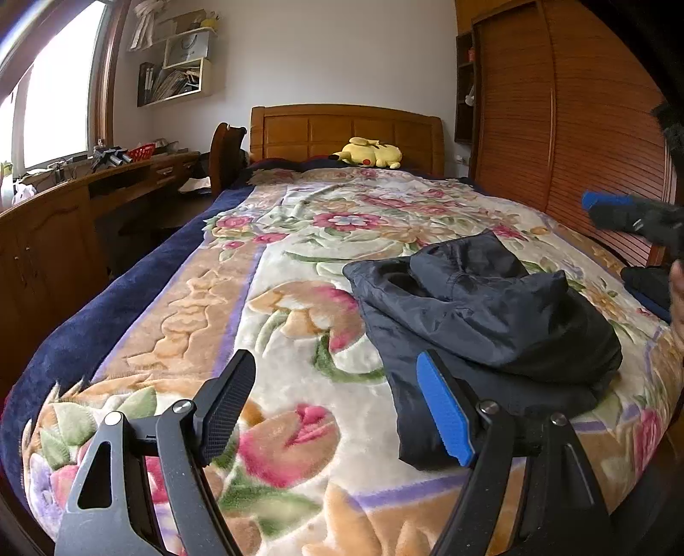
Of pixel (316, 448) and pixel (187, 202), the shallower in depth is pixel (316, 448).
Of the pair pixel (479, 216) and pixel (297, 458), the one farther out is pixel (479, 216).
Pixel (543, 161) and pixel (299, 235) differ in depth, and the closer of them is pixel (299, 235).
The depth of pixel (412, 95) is one hundred fifty-two centimetres.
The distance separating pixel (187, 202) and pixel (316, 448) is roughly one hundred twenty-eight centimetres.
